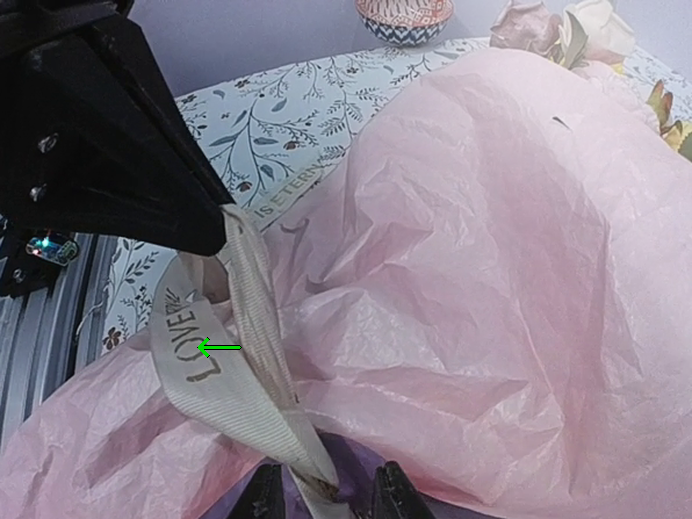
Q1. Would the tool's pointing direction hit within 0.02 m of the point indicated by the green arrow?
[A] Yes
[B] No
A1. [B]

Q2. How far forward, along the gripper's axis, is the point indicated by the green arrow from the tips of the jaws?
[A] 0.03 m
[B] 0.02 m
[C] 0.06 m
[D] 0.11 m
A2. [A]

